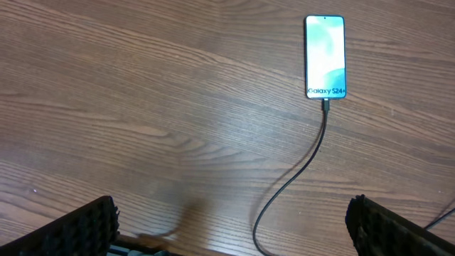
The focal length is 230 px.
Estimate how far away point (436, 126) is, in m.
0.443
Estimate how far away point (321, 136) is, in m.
0.428
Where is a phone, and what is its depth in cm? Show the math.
Pixel: (324, 25)
Edges: (324, 15), (326, 98)
Span in the image = sqrt((326 - 324)^2 + (98 - 15)^2) = 83 px
True span ≈ 15.7 cm
Distance from the camera = focal length * true span / span in the image = 230 * 15.7 / 83 = 43.5 cm
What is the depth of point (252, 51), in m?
0.429
